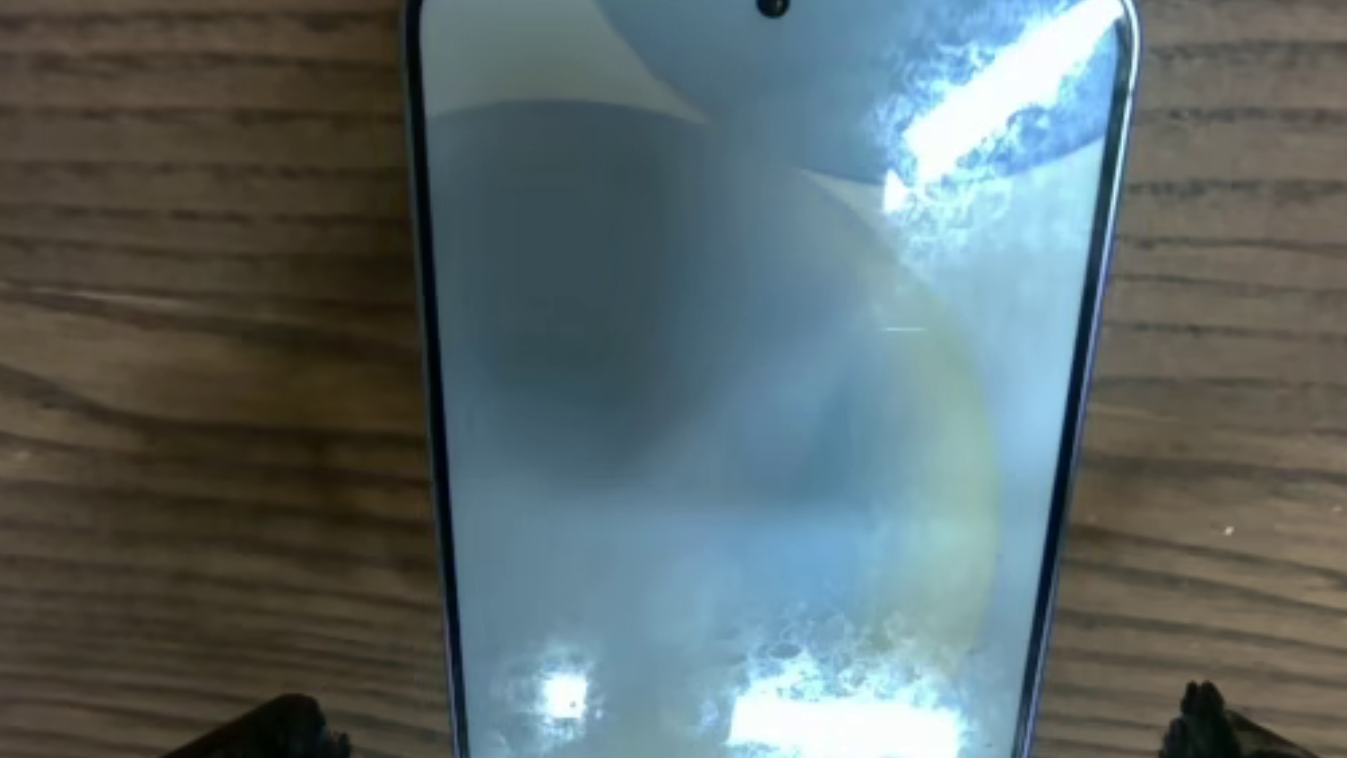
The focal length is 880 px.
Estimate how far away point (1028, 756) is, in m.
0.120
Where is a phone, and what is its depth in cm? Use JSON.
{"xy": [767, 151], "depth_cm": 9.0}
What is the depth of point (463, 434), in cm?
9.9
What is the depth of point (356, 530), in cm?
11.3
